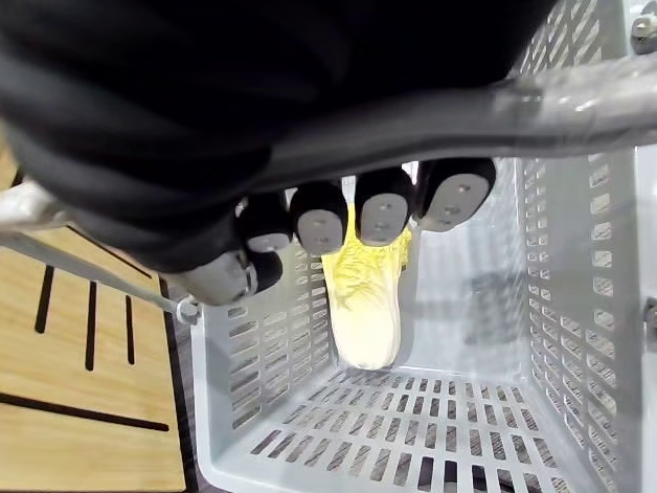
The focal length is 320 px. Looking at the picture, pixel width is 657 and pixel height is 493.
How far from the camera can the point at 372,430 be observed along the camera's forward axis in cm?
23.9

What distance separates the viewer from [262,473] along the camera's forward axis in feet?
0.66

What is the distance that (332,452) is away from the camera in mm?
218

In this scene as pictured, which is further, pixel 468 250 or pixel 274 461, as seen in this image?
pixel 468 250

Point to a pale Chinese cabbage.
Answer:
(365,297)

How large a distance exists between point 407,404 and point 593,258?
0.619 ft

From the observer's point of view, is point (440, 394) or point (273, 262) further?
point (440, 394)

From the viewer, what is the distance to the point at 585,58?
0.14 metres

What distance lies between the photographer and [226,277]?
8.9 centimetres

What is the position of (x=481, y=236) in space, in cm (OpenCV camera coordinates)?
(15.1, -1.0, 31.7)

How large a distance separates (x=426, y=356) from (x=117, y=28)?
0.36 metres

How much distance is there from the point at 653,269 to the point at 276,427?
247mm

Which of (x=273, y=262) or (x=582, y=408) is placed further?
(x=582, y=408)

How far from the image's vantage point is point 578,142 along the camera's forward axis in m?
0.06

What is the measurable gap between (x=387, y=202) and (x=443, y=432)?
0.22 metres

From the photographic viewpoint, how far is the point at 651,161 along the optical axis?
0.12m

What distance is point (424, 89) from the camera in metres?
0.06

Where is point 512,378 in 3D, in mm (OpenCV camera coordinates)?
(175, 126, 302)

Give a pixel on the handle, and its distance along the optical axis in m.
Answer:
(580, 98), 0.058 m
